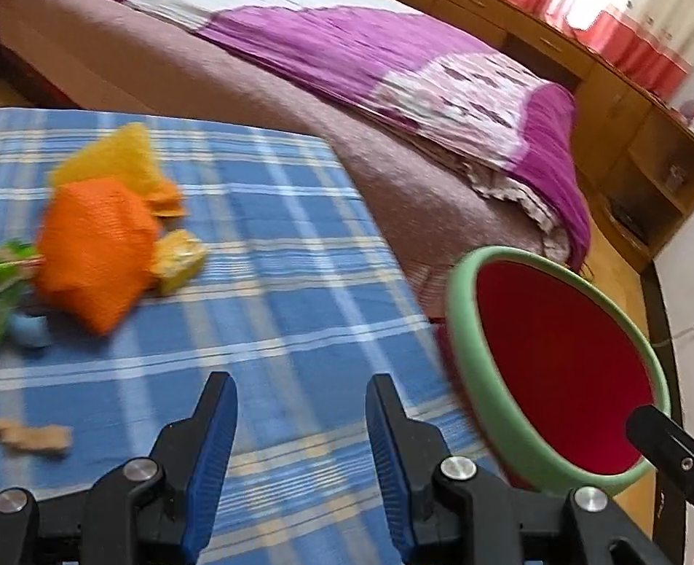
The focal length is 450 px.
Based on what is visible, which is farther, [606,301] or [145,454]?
[606,301]

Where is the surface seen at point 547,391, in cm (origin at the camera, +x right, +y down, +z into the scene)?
(23.1, 12.5, 46.7)

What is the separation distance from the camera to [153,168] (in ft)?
0.824

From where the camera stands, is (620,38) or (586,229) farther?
(620,38)

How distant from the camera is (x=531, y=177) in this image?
711 millimetres

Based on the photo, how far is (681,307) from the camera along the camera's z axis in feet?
5.144

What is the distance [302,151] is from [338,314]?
21.0 centimetres

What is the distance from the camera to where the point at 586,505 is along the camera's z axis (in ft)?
0.220

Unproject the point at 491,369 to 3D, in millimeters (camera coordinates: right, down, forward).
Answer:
(95, 56, 278)

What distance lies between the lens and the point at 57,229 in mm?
200

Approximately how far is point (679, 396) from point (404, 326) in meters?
1.560

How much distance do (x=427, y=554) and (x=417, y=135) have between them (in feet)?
2.505

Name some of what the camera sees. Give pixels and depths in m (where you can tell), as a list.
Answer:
- yellow mesh bag (121, 160)
- brown scrap (6, 434): 0.153 m
- purple quilt (315, 30)
- blue plaid table (277, 542): 0.186 m
- orange mesh bag (96, 255)

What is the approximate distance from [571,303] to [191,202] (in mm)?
382

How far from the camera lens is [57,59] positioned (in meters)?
0.952

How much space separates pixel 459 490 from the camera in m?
0.074

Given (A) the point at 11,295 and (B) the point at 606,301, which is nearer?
(A) the point at 11,295

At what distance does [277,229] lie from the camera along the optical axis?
13.36 inches
